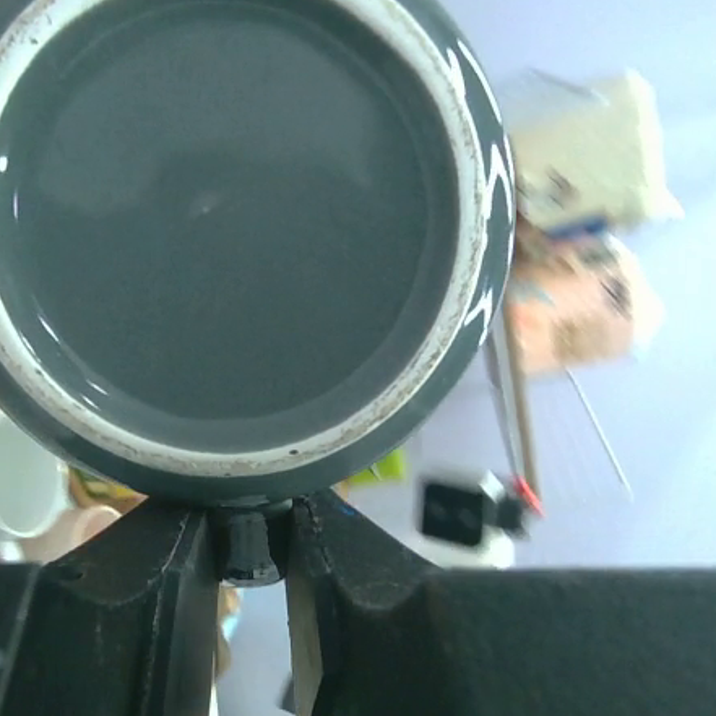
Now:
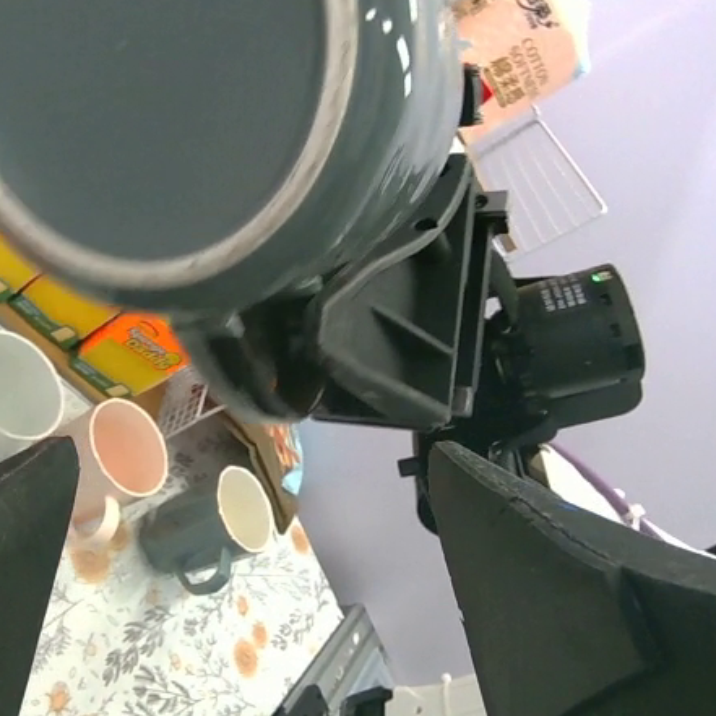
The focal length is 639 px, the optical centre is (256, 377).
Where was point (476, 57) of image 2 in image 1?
[550, 311]
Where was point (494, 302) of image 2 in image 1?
hidden
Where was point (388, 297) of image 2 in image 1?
hidden
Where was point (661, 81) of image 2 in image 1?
[673, 373]
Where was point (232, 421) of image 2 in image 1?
hidden
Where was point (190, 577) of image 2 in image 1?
hidden
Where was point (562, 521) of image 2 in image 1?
on the gripper
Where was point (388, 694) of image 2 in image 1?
out of view
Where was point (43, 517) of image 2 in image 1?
on the gripper
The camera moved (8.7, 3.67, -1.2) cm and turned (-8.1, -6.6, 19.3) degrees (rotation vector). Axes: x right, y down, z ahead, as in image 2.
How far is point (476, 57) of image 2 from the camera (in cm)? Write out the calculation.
Match in image 1: (550, 311)
Lens distortion: small
Without the rotation = (550, 311) rotated by (8.1, 6.6, -19.3) degrees = (597, 95)
Disparity in x = 597 − 476 = 121 px
Pixels from centre = 597 − 256 = 341 px
Depth = (focal length × move right − pixels from centre × move ahead) / disparity = (639 × 8.7 − 341 × (-1.2)) / 121 = (5559.3 − (-409.2)) / 121 = 5968.5 / 121 = 49.3 cm
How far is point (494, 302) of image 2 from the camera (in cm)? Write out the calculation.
Match in image 1: hidden, so can't triangulate
Depth by eye ≈ 29.6 cm
